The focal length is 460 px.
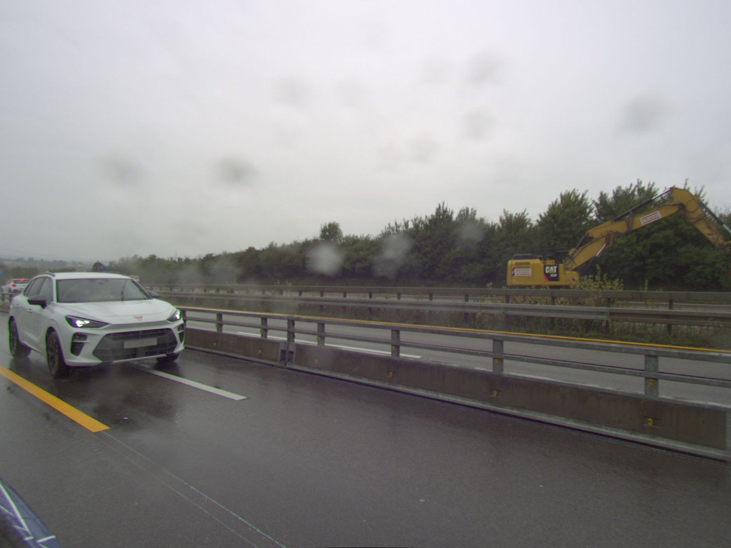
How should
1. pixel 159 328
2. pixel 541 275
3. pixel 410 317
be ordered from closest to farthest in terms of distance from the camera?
pixel 159 328 → pixel 410 317 → pixel 541 275

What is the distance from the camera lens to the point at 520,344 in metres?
10.0

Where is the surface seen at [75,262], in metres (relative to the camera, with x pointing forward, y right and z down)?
(40.11, -25.35, -1.01)

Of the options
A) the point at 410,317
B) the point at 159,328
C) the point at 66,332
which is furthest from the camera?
the point at 410,317

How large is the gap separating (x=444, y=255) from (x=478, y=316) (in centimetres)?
2906

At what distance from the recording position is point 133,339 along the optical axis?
750 cm

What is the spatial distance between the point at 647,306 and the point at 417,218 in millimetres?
37874

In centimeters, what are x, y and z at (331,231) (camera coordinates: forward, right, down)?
(5756, -431, -528)

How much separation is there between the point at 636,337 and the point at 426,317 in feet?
20.7

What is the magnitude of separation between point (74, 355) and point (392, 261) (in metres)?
40.3

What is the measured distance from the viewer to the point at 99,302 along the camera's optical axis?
8.00 m

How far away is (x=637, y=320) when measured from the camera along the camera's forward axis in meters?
10.5

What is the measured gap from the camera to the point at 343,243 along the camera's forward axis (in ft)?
183

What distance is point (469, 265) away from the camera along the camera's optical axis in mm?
41034

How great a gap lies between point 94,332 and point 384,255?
4094 centimetres

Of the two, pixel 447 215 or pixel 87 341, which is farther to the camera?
pixel 447 215

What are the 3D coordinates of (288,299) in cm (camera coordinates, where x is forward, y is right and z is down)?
(1921, -324, 104)

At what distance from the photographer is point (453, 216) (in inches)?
1771

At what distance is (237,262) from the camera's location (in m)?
68.6

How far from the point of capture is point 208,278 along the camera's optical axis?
78128 millimetres

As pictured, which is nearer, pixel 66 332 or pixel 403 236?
pixel 66 332

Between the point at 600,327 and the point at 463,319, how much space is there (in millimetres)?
3809

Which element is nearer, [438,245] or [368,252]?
[438,245]
